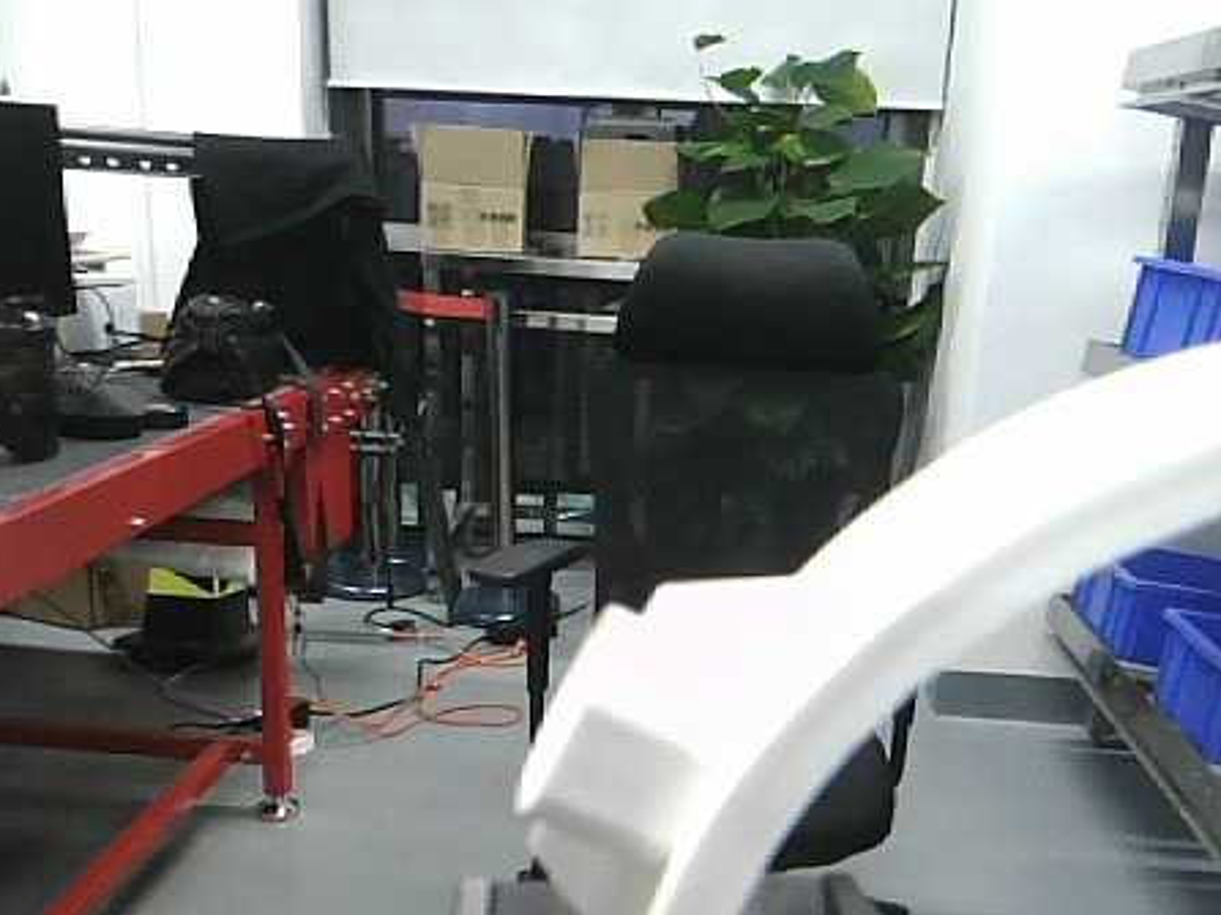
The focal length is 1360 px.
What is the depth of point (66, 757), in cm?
267.7
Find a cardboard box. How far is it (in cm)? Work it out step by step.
Position in the image: (471, 165)
Endpoints: (468, 251), (475, 128)
Size in the image = sqrt((475 - 468)^2 + (251 - 128)^2) = 123 px
Actual size: about 28.5 cm
Depth = focal length * actual size / size in the image = 1360 * 28.5 / 123 = 315.1 cm
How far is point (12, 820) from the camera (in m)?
2.429
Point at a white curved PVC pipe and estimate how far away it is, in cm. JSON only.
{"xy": [706, 708], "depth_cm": 8.5}
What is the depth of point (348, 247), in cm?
251.2
